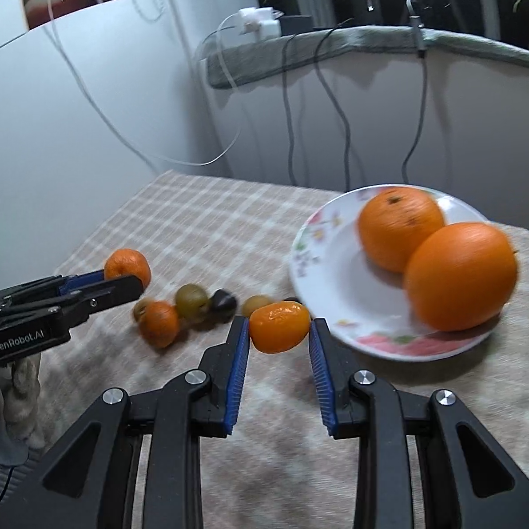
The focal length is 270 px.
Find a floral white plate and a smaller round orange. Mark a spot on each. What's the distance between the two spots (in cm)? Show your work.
Floral white plate: at (361, 299), depth ≈ 20.0 cm
Smaller round orange: at (277, 325), depth ≈ 11.4 cm
Offset across the image ≈ 6.4 cm
Depth offset = 20.0 − 11.4 = 8.6 cm
Total distance = √(offset across the image² + depth offset²) = √(6.4² + 8.6²) = 10.7 cm
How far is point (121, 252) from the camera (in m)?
0.17
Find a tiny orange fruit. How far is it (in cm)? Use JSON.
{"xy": [158, 324], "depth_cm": 19.4}
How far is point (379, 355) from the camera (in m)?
0.14
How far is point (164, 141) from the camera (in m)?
0.49
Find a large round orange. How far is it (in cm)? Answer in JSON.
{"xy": [462, 275], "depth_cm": 12.0}
